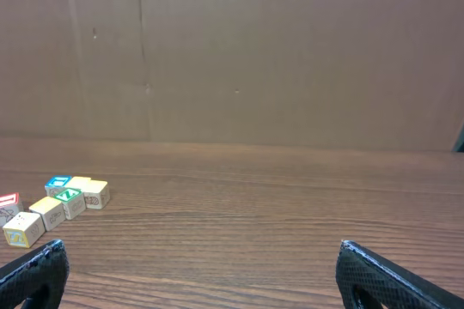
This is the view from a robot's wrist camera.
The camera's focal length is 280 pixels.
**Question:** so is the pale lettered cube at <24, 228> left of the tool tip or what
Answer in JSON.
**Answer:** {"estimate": true}

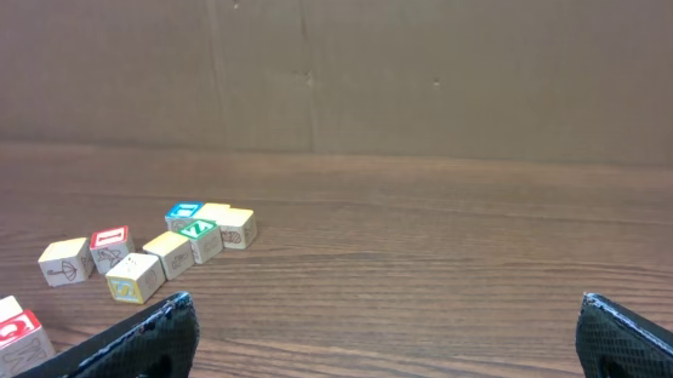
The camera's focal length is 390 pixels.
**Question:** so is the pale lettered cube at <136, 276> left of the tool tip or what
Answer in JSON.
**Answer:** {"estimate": true}

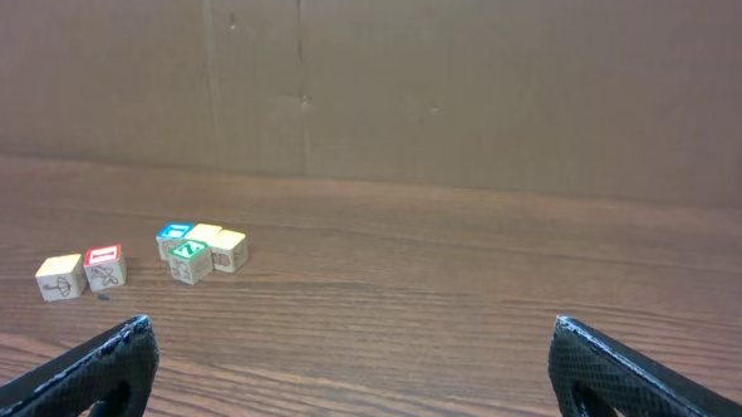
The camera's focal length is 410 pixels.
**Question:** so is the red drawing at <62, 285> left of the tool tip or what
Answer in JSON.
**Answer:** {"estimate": true}

